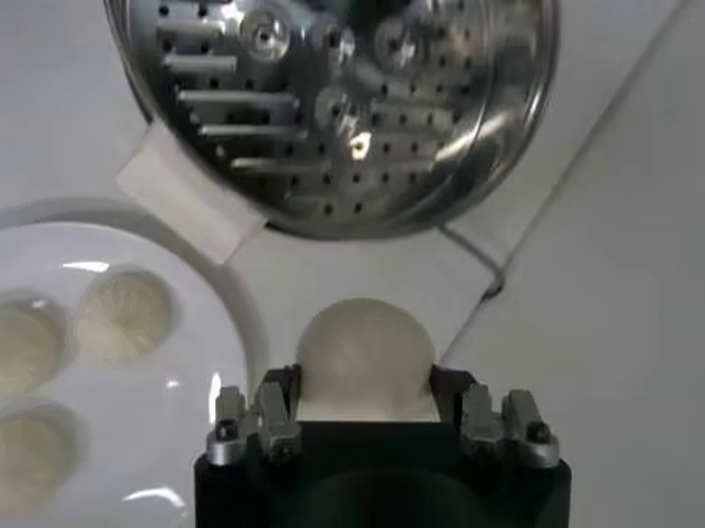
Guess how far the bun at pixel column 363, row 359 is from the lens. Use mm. 220
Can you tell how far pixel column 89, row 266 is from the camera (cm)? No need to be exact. 43
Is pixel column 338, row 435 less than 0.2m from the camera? Yes
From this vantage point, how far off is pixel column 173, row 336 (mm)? 467
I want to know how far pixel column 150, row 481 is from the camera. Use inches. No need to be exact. 19
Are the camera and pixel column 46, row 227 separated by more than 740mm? No
